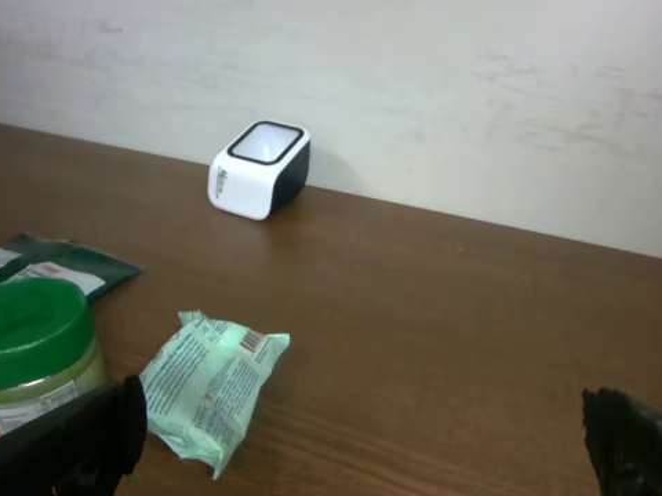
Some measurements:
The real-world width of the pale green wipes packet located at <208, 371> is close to 0.066 m.
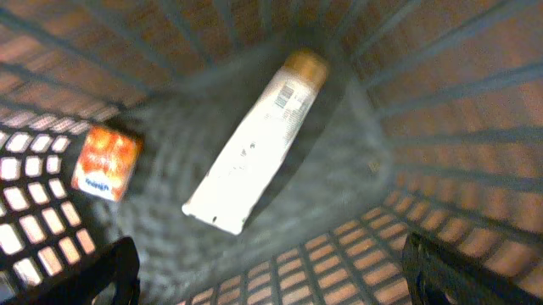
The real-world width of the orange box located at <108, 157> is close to 0.058 m.
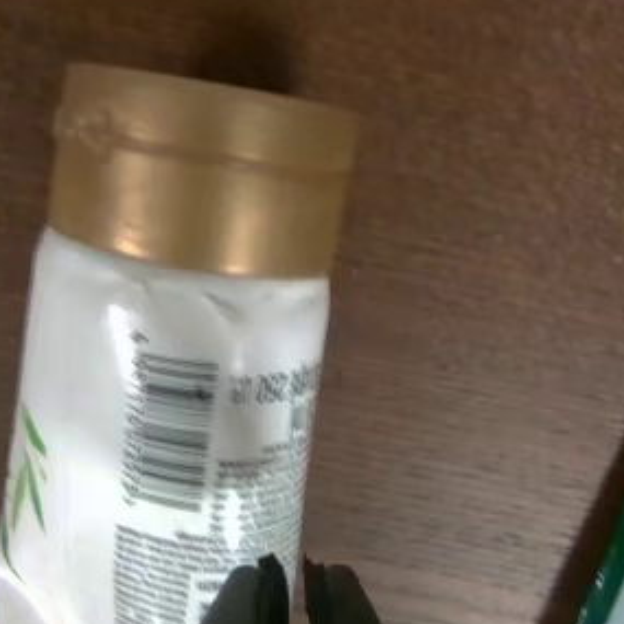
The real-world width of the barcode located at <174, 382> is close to 0.013 m.
